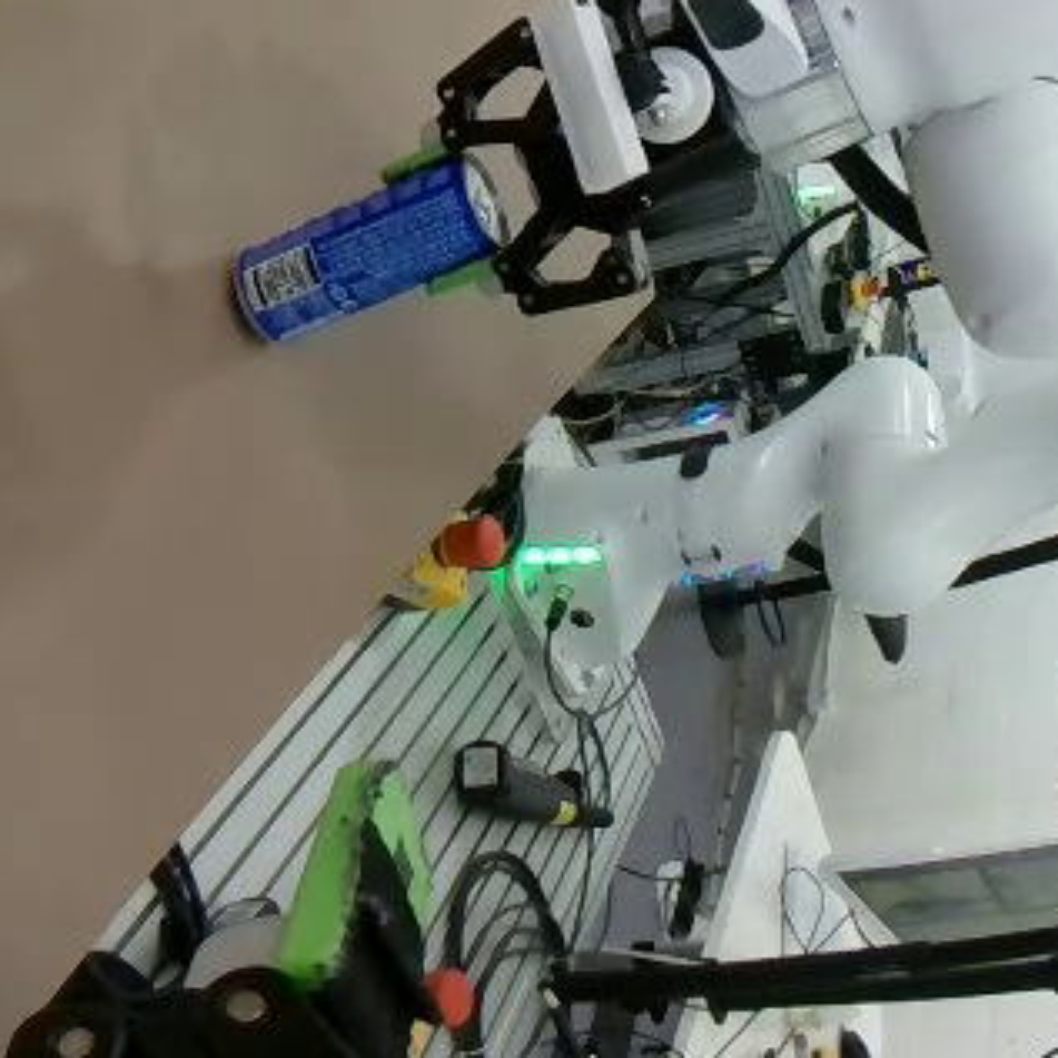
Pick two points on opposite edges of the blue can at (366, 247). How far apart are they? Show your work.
Actual size ≈ 5.0 cm
Edge pixels: (347, 205), (390, 299)
Size in the image = sqrt((390 - 347)^2 + (299 - 205)^2) = 103 px
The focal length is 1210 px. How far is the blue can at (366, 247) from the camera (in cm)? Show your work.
Depth = focal length * actual size / size in the image = 1210 * 5.0 / 103 = 58.7 cm
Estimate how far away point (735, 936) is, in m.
1.183
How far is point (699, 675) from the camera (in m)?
3.634
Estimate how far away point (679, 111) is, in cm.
47.5
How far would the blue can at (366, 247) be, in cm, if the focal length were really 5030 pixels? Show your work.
Depth = focal length * actual size / size in the image = 5030 * 5.0 / 103 = 244.2 cm
